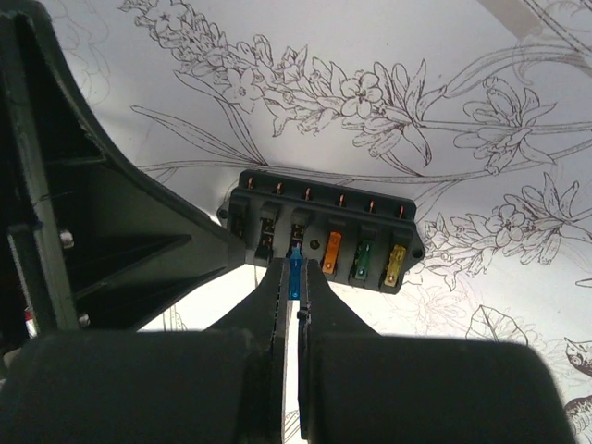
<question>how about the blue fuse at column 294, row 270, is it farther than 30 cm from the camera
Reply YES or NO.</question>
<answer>NO</answer>
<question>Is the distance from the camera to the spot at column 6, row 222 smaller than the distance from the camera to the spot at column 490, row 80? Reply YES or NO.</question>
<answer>YES</answer>
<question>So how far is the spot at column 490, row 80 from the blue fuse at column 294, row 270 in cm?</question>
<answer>I'd say 13.4 cm.</answer>
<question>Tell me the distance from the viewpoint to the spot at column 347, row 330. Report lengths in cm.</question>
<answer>About 7.8 cm from the camera.</answer>
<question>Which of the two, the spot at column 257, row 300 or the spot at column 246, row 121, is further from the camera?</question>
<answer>Farther: the spot at column 246, row 121</answer>
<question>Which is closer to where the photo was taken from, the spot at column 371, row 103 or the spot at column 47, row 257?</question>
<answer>The spot at column 47, row 257, it seems.</answer>
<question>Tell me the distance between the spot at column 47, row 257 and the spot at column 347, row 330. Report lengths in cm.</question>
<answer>They're about 8.1 cm apart.</answer>
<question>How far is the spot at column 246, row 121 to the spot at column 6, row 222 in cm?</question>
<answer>Somewhere around 12.3 cm.</answer>
